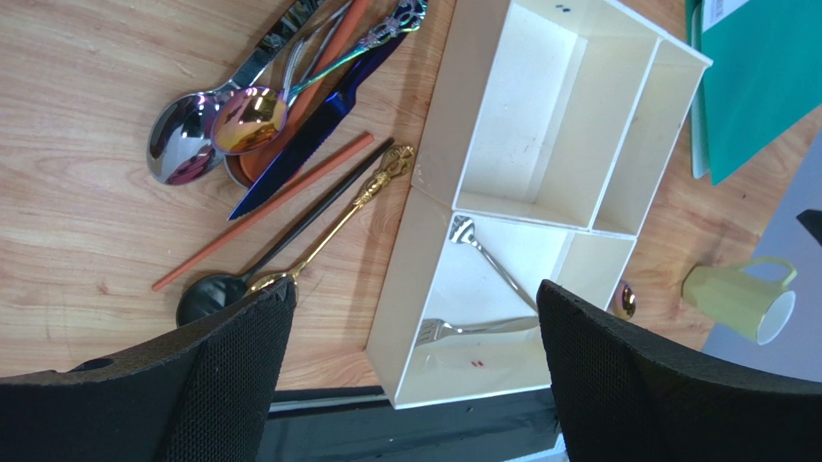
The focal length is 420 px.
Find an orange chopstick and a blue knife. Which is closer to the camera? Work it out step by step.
Orange chopstick: at (343, 154), depth ≈ 31.1 cm
Blue knife: at (321, 124), depth ≈ 27.9 cm
Comparison: 27.9 < 31.1
Closer to the camera: blue knife
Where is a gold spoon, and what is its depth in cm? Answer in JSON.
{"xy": [398, 159], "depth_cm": 33.8}
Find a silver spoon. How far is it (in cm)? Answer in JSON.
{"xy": [460, 236], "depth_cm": 39.2}
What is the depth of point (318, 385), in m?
0.384
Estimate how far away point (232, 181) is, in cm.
28.7
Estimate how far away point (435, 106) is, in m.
0.327
